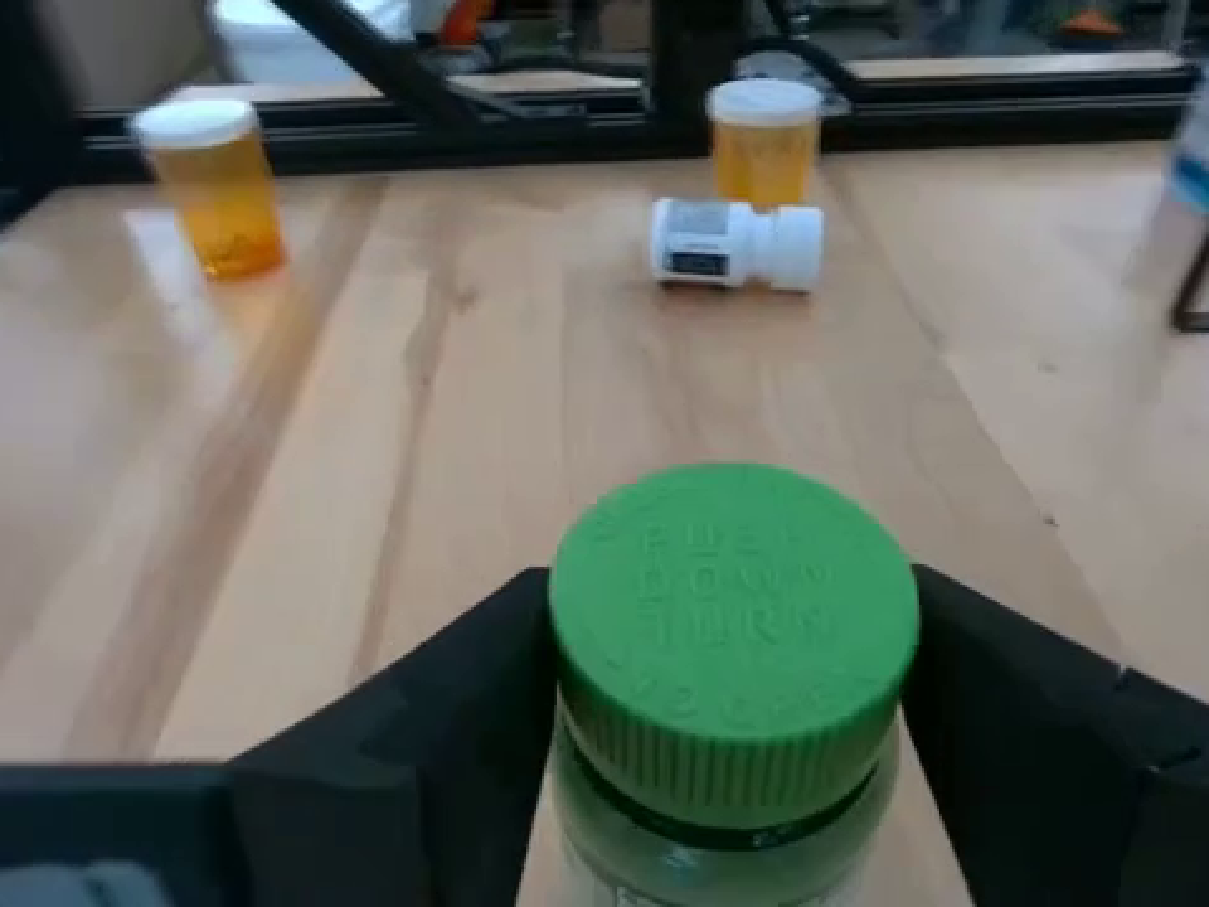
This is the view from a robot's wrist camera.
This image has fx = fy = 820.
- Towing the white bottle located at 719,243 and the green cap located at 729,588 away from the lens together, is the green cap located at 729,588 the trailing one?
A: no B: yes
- B
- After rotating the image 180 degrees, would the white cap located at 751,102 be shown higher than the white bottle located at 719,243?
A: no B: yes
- A
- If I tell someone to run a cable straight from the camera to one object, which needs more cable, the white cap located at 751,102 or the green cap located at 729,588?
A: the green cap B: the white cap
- B
